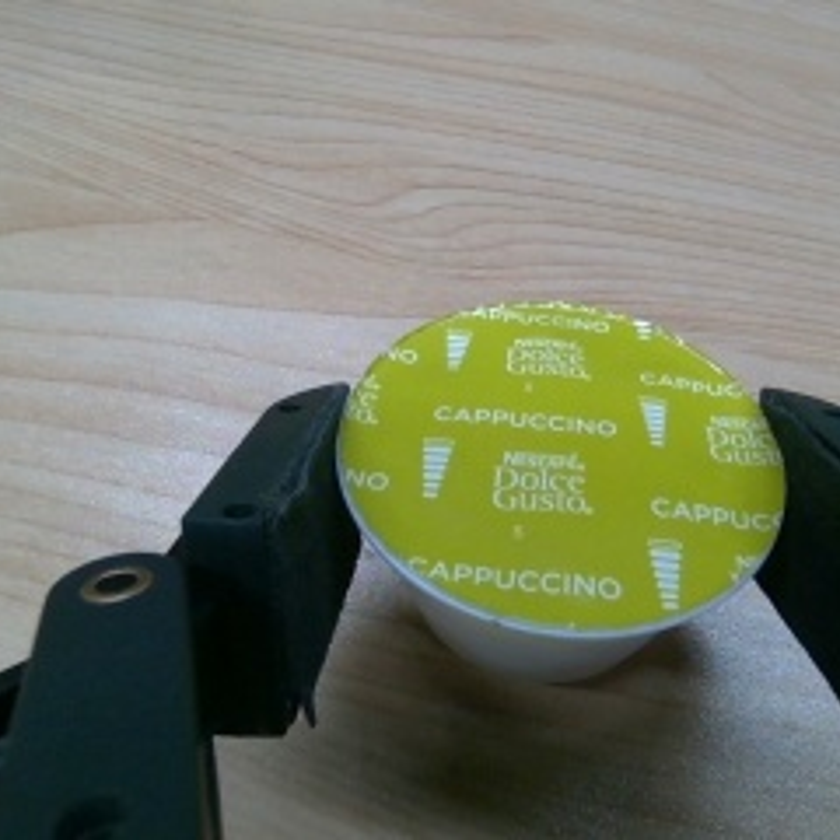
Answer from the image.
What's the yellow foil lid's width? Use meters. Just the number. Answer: 0.046
